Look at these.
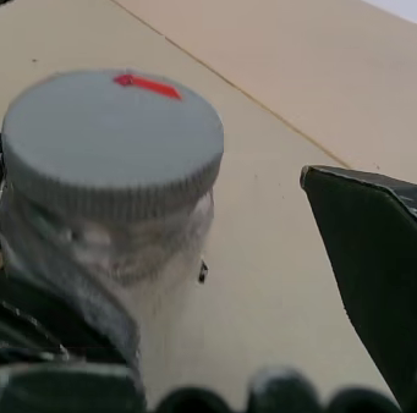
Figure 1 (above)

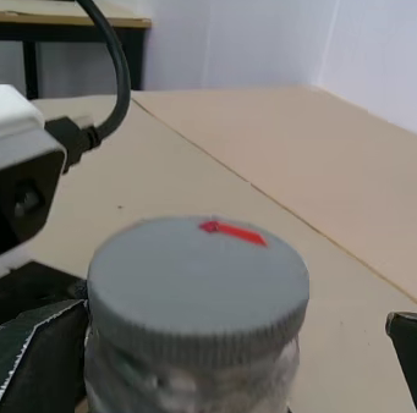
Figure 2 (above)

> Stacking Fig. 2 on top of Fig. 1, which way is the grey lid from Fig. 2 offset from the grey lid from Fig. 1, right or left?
right
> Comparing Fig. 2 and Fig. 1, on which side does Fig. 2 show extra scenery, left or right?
left
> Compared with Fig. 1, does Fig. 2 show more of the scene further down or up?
up
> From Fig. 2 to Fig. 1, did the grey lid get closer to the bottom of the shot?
no
